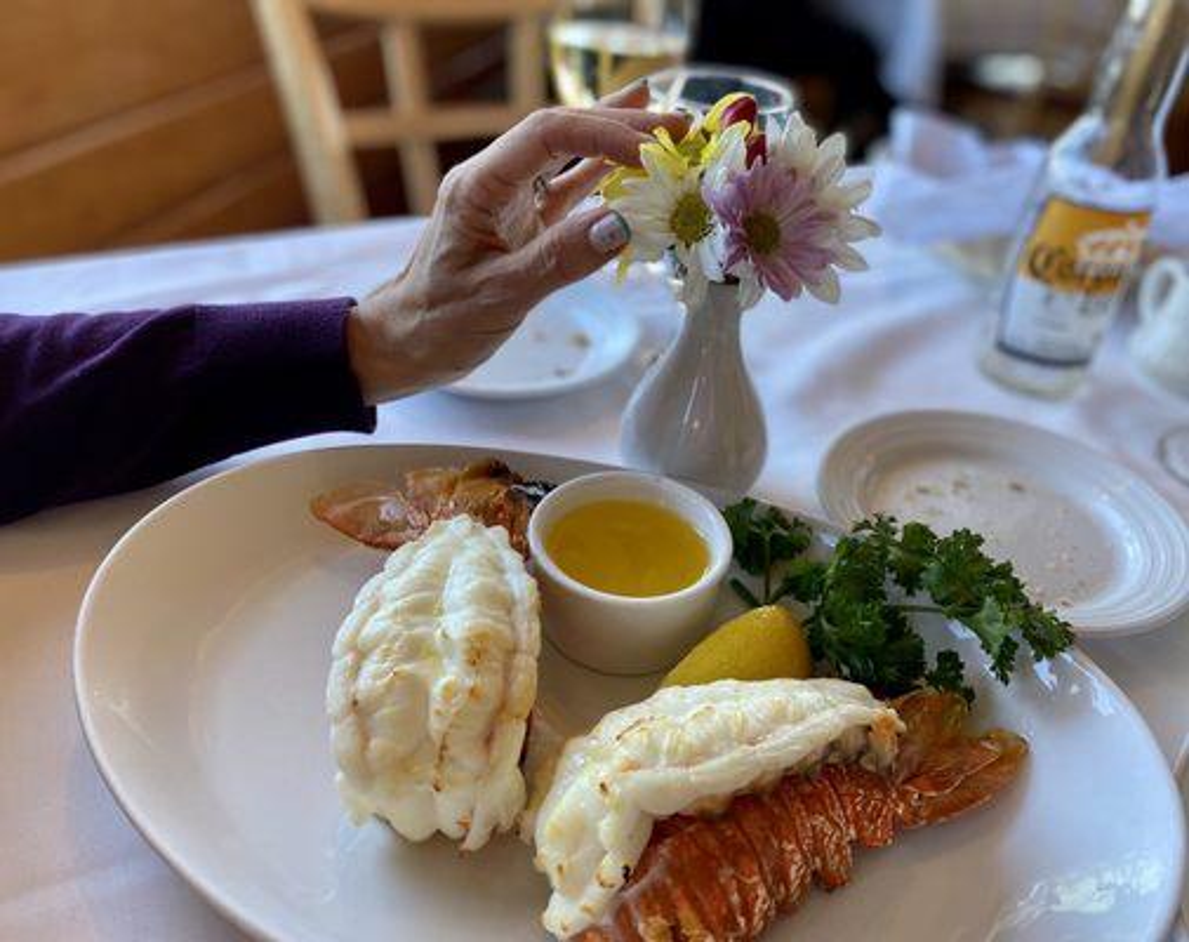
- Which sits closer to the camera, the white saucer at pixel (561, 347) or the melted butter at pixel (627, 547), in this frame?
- The melted butter
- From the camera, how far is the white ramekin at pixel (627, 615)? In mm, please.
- 534 mm
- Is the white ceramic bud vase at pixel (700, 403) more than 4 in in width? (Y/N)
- N
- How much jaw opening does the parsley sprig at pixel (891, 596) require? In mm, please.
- 60 mm
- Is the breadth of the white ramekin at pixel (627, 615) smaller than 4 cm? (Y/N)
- N
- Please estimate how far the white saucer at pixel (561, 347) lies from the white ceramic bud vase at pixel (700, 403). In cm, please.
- 14.1 cm
